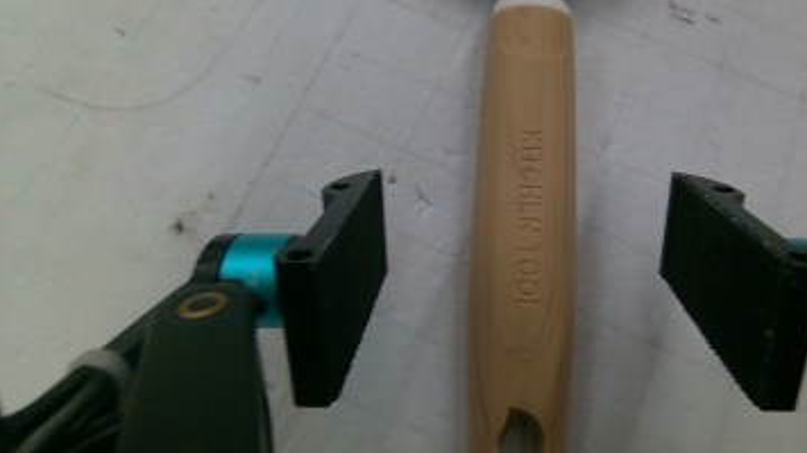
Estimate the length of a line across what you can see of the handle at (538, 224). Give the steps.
Real span ≈ 2.2 cm
Edge pixels: (475, 223), (574, 226)
Apparent span = √((574 − 475)² + (226 − 223)²) = 99 px
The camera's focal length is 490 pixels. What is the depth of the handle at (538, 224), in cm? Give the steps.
Distance = focal length × real span / apparent span = 490 × 2.2 / 99 = 10.9 cm
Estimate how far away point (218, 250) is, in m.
0.076
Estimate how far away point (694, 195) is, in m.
0.088
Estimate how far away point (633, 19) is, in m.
0.143
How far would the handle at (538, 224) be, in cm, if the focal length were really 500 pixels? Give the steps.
Distance = focal length × real span / apparent span = 500 × 2.2 / 99 = 11.1 cm
